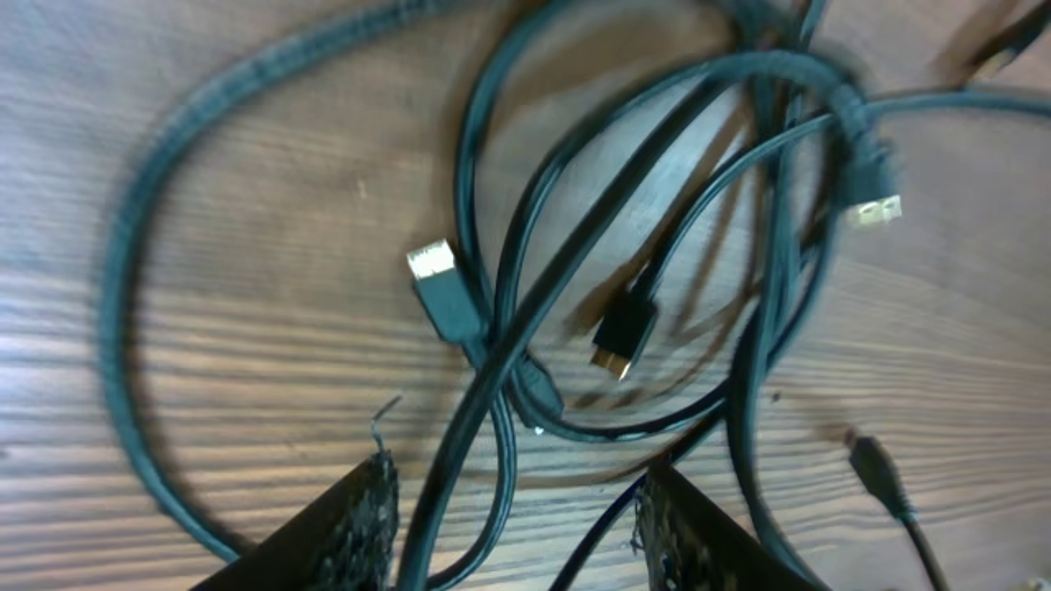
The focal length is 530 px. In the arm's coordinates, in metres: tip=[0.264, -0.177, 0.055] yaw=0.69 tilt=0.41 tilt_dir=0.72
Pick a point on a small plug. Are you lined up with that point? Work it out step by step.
Small plug: pixel (629, 319)
Where the gripper would land: (438, 336)
Gap right in the image ≈ 0.061 m
Gap up in the image ≈ -0.006 m (measured parallel to the ground, though from here the point appears above the landing spot)
Image right, in the arm's axes = (cos(yaw), sin(yaw)) = (cos(0.69), sin(0.69)) = (0.771, 0.637)
Image up, in the arm's axes = (-sin(yaw), cos(yaw)) = (-0.637, 0.771)
Move = gap right * image right + gap up * image up = 0.061 * (0.771, 0.637) + (-0.006) * (-0.637, 0.771) = (0.051, 0.034) m
Target = tip + move = (0.264, -0.177) + (0.051, 0.034) = (0.315, -0.143) m
Distance to move = sqrt(0.051^2 + 0.034^2) = 0.061 m
Lined up (within 0.02 m)? 0.061 >= 0.02, so no
